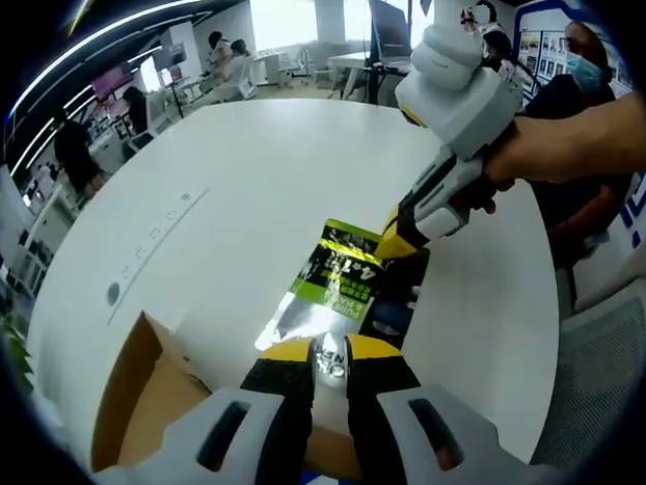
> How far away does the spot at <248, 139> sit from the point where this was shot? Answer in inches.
Looks like 16.8 in.
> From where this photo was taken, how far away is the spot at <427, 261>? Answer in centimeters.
Approximately 21.7 cm.
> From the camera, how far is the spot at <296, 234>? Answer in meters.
Somewhere near 0.255 m.
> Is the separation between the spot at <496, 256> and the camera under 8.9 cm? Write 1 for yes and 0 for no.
0
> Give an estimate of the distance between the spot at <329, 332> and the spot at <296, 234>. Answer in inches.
That's roughly 4.7 in.
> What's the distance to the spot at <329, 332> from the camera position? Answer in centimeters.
18.4 cm.
